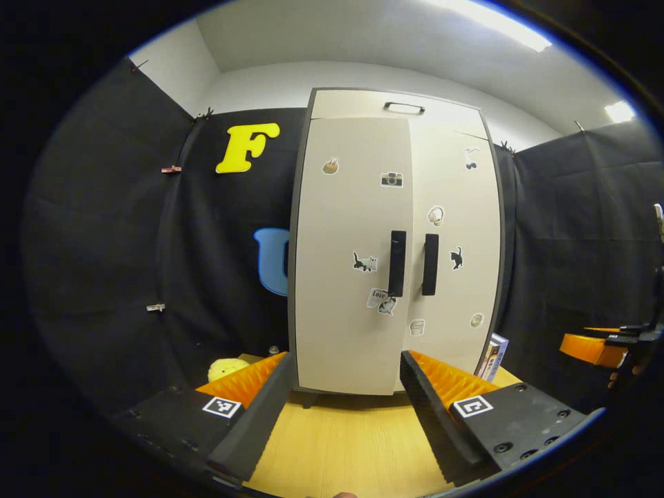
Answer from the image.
1. Depth reading at the spot at pixel (377, 404)?
Approx. 50.8 cm
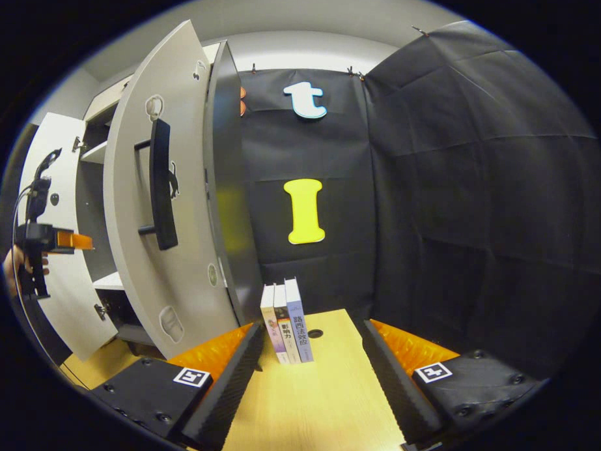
2. Depth reading at the spot at pixel (205, 112)?
Approx. 34.4 cm
